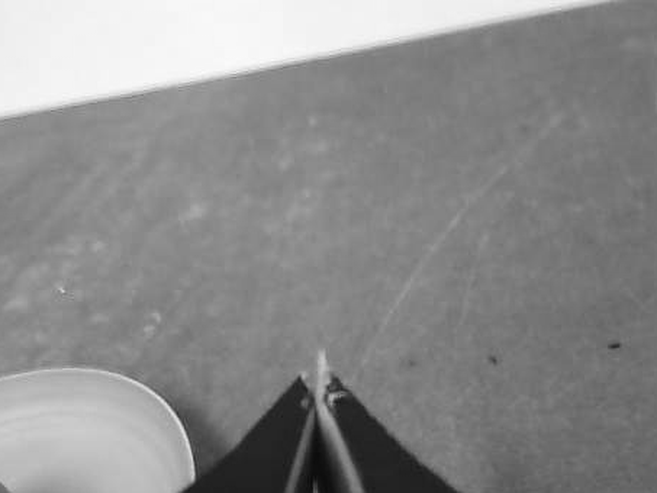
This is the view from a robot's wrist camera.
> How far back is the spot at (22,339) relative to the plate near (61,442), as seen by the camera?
8 cm
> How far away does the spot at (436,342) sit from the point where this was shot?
32 cm
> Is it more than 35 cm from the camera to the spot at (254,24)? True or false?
true
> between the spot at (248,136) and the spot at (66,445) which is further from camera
the spot at (248,136)
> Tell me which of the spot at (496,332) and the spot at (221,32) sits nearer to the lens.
the spot at (496,332)
